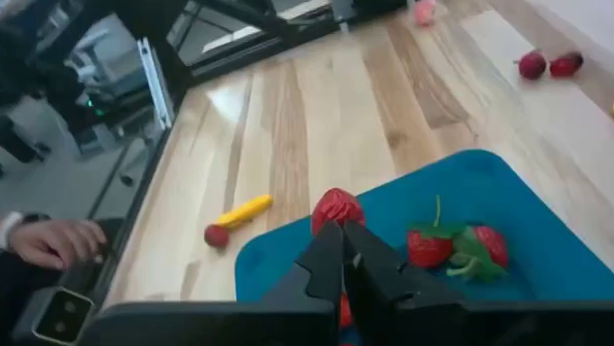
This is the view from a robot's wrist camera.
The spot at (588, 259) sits 15 centimeters from the camera.
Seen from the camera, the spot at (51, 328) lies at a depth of 28 centimeters.
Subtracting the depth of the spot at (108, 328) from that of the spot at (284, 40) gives 51 centimeters.
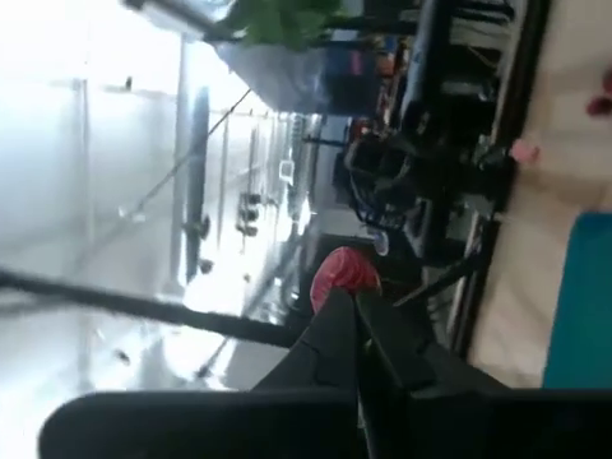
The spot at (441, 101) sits 108 centimeters from the camera.
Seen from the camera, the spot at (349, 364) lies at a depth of 7 centimeters.
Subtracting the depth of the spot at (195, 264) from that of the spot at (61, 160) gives -145 centimeters.
